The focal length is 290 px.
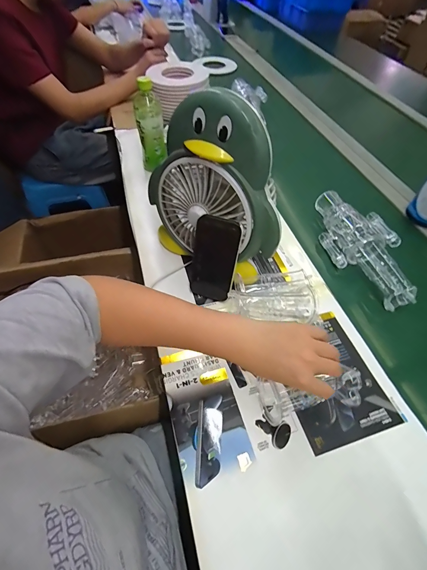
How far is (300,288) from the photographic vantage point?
0.484 meters

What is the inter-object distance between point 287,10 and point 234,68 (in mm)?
870

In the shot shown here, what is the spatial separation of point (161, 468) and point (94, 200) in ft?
3.646

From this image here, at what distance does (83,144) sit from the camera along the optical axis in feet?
3.766

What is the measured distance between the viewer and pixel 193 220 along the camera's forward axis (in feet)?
1.620

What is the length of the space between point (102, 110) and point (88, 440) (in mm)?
1051

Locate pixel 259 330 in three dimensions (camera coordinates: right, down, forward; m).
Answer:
(0.054, 0.053, 0.342)

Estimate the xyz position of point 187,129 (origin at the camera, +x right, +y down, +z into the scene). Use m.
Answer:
(-0.038, -0.227, 0.425)

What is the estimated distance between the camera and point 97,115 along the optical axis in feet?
3.433

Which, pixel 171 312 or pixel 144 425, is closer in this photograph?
pixel 171 312

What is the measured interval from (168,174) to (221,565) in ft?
1.734

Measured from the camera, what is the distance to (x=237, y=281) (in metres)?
0.503

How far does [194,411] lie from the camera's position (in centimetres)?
42.4

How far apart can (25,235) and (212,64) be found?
1092 millimetres

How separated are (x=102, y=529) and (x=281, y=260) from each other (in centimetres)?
49.5

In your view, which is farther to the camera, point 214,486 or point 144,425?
point 144,425

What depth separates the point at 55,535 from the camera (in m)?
0.220

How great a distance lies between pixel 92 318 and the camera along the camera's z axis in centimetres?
34.0

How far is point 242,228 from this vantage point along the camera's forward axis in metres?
0.458

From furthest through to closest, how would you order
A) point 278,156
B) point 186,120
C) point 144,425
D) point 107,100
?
point 107,100 → point 278,156 → point 144,425 → point 186,120

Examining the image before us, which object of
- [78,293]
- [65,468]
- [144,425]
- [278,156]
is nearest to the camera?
[65,468]

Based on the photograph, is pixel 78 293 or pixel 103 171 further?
pixel 103 171

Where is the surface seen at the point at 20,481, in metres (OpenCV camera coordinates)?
(-0.142, 0.144, 0.214)
